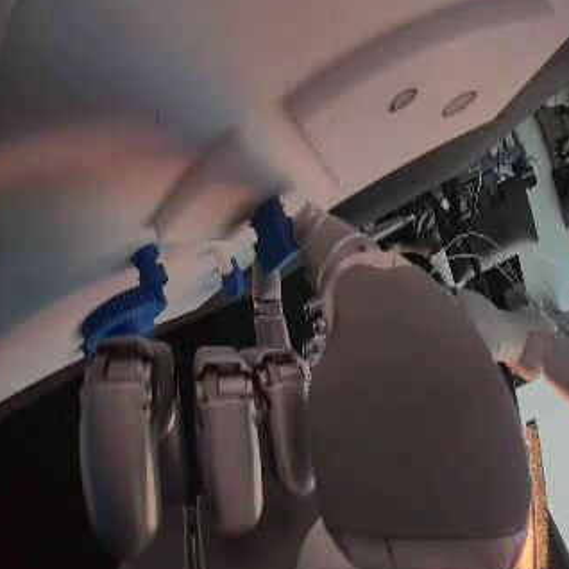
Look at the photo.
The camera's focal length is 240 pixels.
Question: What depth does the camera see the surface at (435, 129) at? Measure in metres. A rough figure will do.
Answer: 0.13 m

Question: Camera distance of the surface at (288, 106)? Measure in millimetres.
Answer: 75 mm

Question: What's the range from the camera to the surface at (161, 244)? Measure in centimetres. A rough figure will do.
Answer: 12 cm

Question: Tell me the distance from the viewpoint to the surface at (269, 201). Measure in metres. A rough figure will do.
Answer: 0.13 m

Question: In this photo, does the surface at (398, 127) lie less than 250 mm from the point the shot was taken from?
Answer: yes

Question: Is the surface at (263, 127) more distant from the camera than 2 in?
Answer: yes

